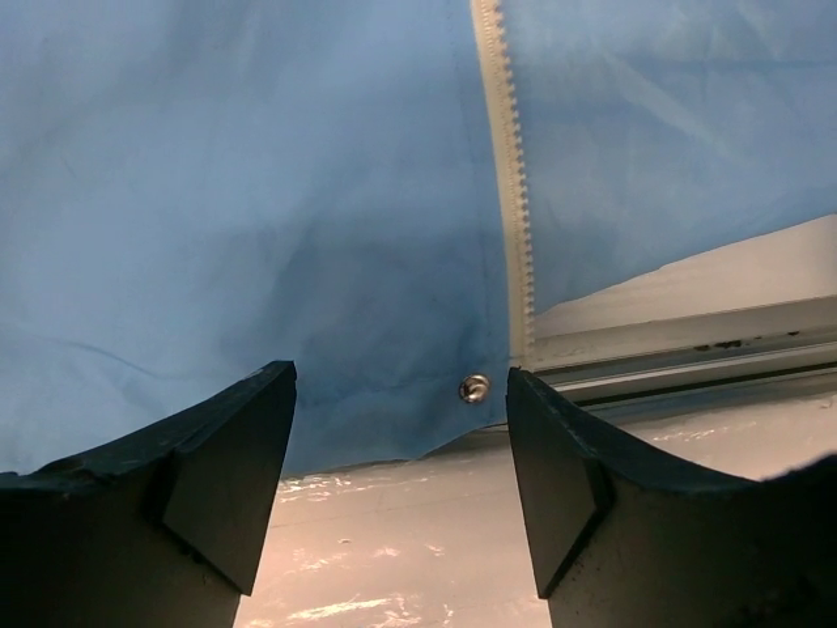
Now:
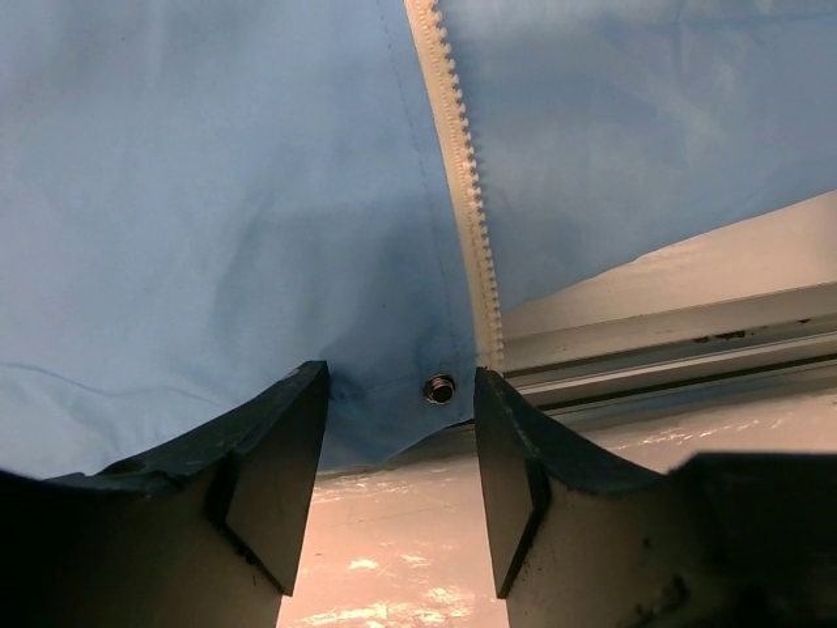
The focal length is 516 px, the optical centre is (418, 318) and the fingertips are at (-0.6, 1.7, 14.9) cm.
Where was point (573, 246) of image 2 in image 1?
[608, 253]
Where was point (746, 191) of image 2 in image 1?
[753, 213]
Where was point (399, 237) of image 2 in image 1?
[448, 241]
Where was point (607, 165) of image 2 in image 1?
[641, 182]
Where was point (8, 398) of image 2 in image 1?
[67, 379]
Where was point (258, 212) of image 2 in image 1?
[319, 213]
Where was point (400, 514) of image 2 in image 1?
[428, 504]
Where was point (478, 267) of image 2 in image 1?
[519, 271]
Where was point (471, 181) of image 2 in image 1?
[520, 192]
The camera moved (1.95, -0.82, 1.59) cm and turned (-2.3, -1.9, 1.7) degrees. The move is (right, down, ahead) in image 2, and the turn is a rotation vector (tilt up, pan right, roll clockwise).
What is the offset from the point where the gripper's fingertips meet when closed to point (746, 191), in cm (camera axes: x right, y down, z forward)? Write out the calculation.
Same point in image 1: (753, 213)
Lens distortion: small, but the shift is too small to rely on once the turn is undone
Depth ≈ 15.3 cm
Right of the camera ≈ 9.9 cm
Down from the camera ≈ -3.8 cm
From the fingertips = (right, down, depth) − fingertips = (9.9, -3.8, 15.3) − (-0.6, 1.7, 14.9) = (10.5, -5.5, 0.4) cm
Between the fingers? no
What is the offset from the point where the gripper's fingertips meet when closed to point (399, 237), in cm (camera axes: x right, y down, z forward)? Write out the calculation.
Same point in image 1: (448, 241)
Lens distortion: small
Corrected for the turn = (448, 241) rotated by (2.3, 1.9, -1.7) degrees = (463, 218)
Disparity in x = 463 − 399 = 64 px
Pixels from centre = 463 − 418 = 45 px
Depth = (focal length × move right − pixels from centre × move ahead) / disparity = (516 × 1.95 − 45 × 1.59) / 64 = (1006.2 − 71.55) / 64 = 934.65 / 64 = 14.6 cm
Right of the camera = (x − centre x) × depth / focal length = (399 − 418) × 14.6 / 516 = -0.5 cm
Down from the camera = (y − centre y) × depth / focal length = (237 − 318) × 14.6 / 516 = -2.3 cm
From the fingertips = (right, down, depth) − fingertips = (-0.5, -2.3, 14.6) − (-0.6, 1.7, 14.9) = (0.1, -4.0, -0.3) cm
Between the fingers? no
